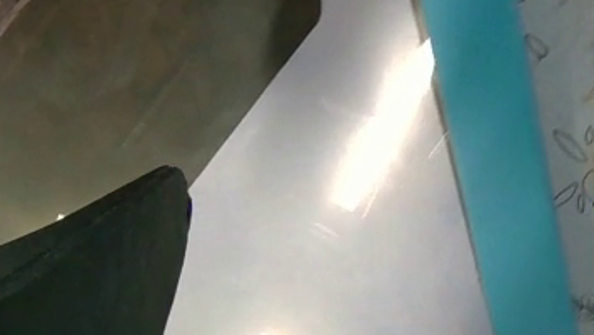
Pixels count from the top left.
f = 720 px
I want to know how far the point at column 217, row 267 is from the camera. Around 8.9 in.
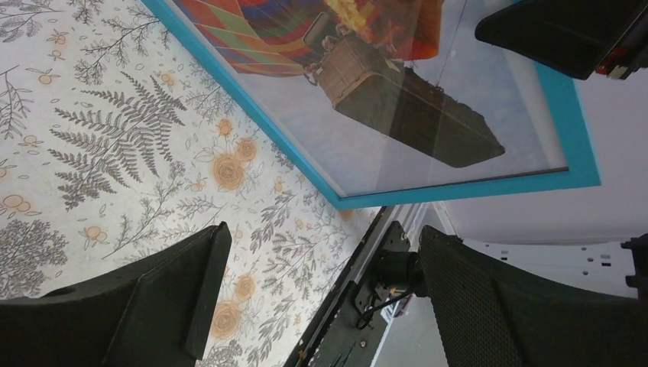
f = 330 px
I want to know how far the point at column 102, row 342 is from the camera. Around 2.6 in.
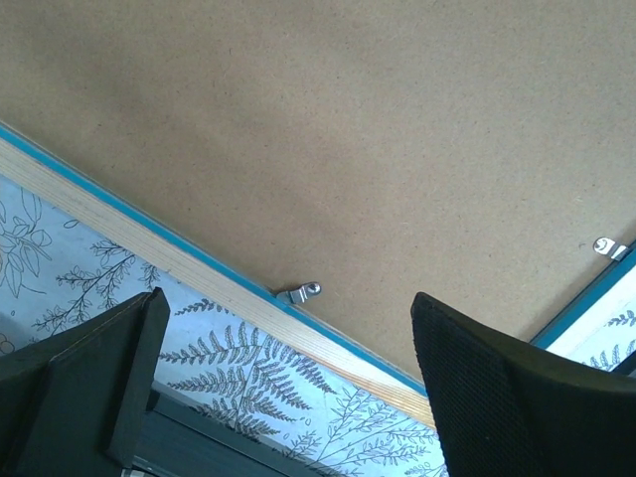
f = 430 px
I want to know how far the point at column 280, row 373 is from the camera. Around 9.4 in.
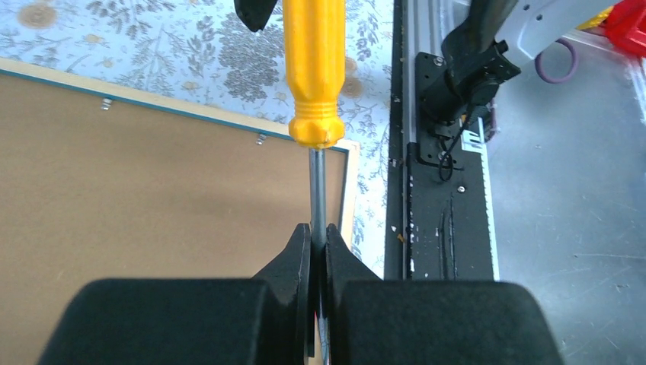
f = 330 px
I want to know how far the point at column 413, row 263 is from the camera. Around 16.1 in.
